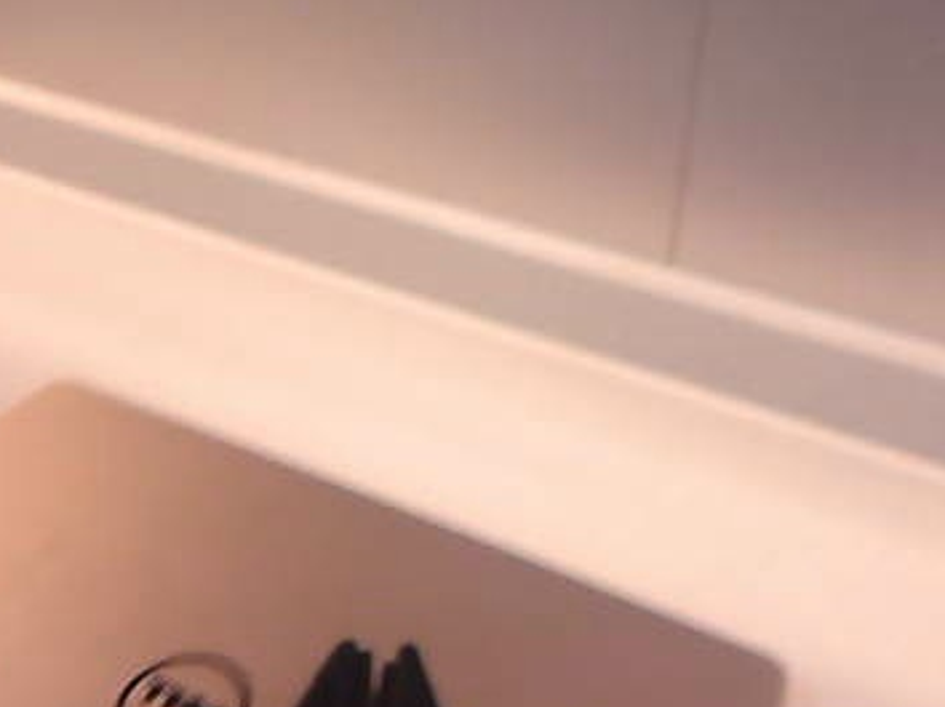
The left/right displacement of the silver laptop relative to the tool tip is 124 mm left.
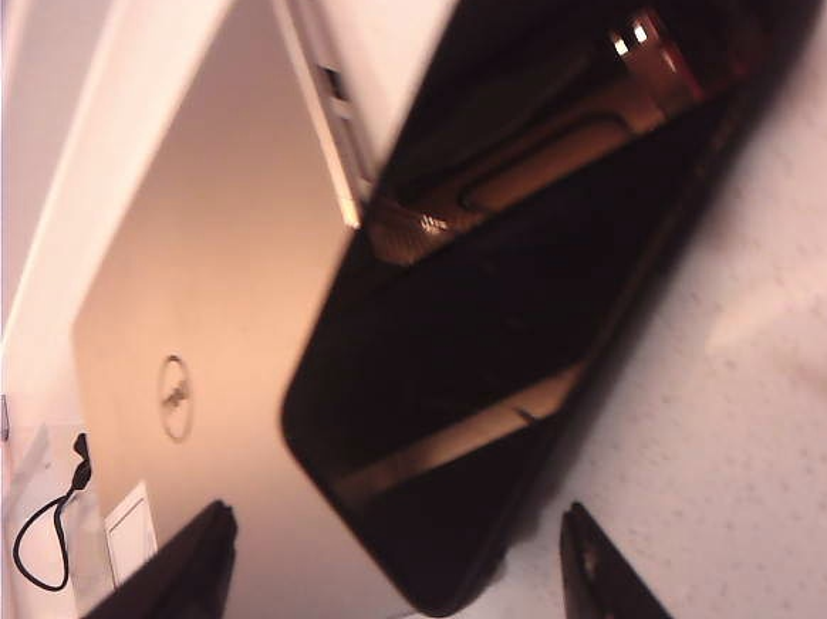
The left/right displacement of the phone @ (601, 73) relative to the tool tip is 37 mm right.
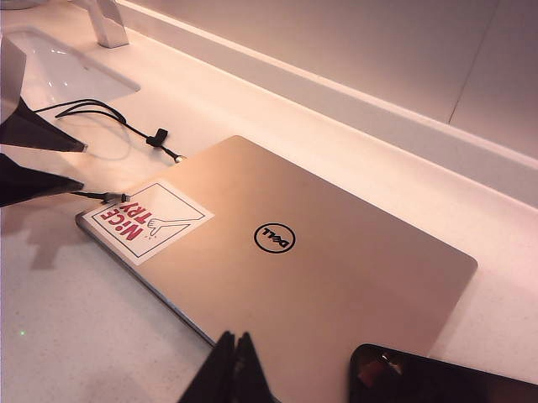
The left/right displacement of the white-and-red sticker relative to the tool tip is 124 mm left.
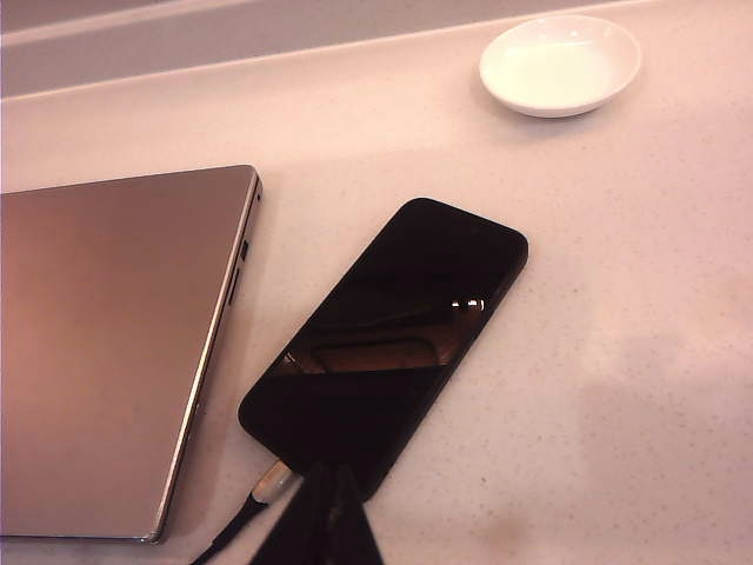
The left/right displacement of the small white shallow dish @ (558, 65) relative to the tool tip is 123 mm right.
